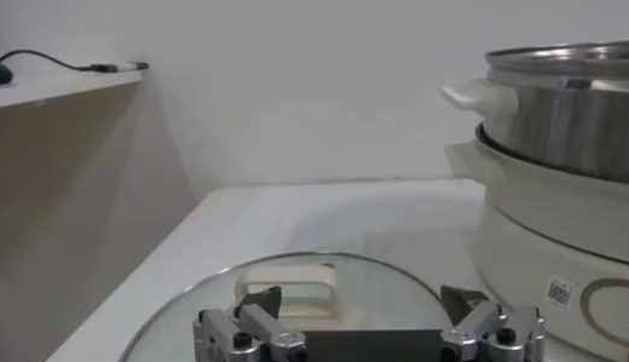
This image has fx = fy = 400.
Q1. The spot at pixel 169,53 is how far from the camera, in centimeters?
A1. around 67.4 centimeters

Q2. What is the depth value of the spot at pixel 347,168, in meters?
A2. around 0.701 meters

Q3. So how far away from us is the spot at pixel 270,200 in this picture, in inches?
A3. around 25.8 inches

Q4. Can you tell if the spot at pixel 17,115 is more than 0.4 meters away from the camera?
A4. yes

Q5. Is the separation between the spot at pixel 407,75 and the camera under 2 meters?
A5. yes

